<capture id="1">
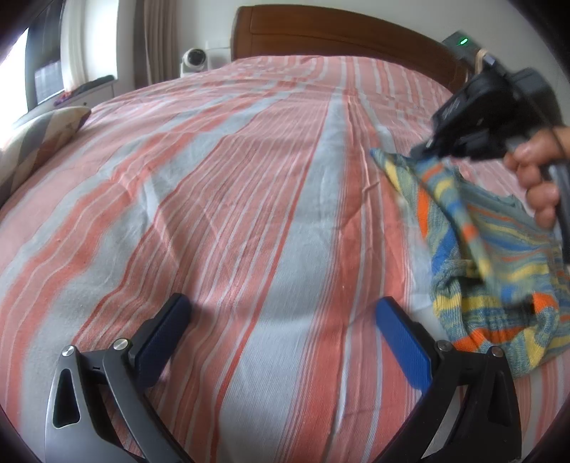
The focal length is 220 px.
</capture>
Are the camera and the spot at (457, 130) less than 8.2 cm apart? no
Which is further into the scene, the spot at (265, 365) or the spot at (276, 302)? the spot at (276, 302)
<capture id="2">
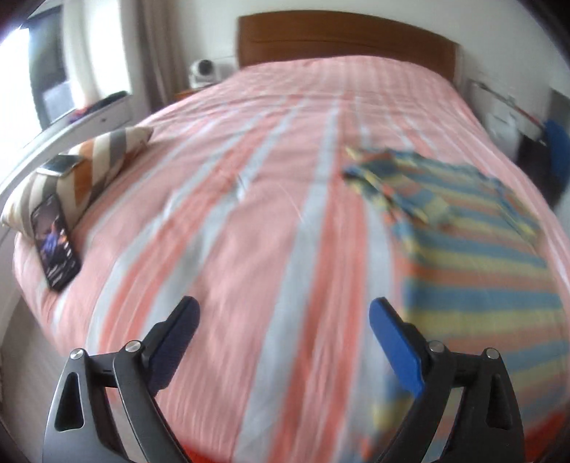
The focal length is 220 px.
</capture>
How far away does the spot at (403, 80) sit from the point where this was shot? 100.1 cm
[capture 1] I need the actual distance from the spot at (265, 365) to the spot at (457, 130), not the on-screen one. 24.3 cm
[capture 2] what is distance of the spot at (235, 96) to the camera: 75.2 cm
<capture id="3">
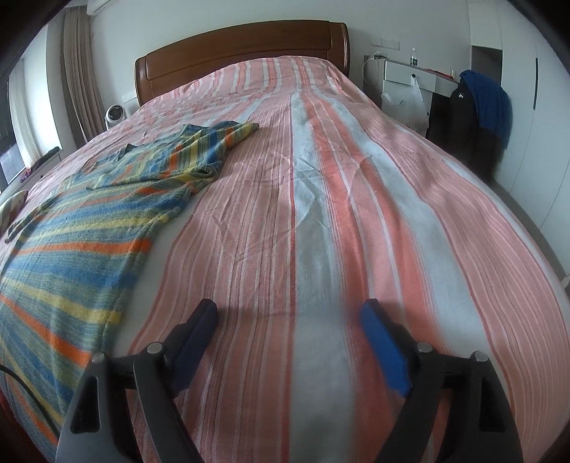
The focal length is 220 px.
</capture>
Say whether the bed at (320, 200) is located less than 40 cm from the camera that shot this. yes
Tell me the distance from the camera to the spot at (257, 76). 99.7 cm
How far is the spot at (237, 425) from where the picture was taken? 6.2 cm
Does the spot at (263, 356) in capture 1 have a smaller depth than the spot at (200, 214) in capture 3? yes
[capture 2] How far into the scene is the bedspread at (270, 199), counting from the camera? 28.7 cm
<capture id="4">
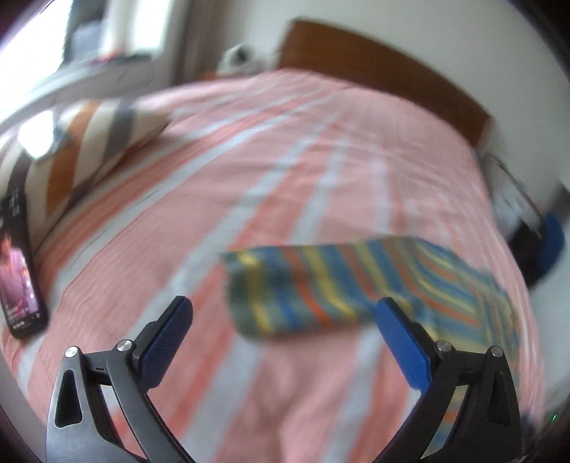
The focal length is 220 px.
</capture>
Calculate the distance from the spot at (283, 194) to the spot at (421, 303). 24.0 cm
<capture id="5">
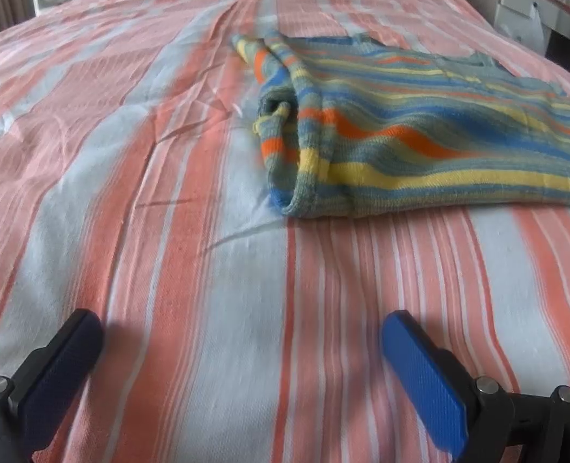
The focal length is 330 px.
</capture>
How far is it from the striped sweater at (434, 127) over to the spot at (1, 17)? 239.7 cm
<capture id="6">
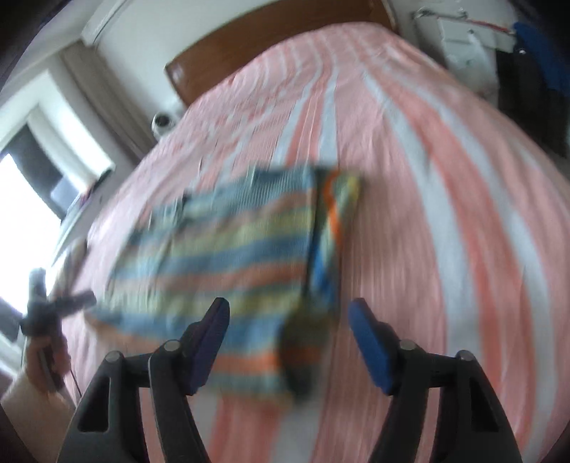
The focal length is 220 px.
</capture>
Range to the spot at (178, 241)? 29.4 cm
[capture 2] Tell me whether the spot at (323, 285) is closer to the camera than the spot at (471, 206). yes
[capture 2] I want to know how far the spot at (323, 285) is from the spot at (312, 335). 4.8 cm
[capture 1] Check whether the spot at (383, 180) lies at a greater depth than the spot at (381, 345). yes
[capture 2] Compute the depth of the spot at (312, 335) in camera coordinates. 16.8 cm
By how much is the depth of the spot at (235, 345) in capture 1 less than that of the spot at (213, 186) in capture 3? 9.9 cm
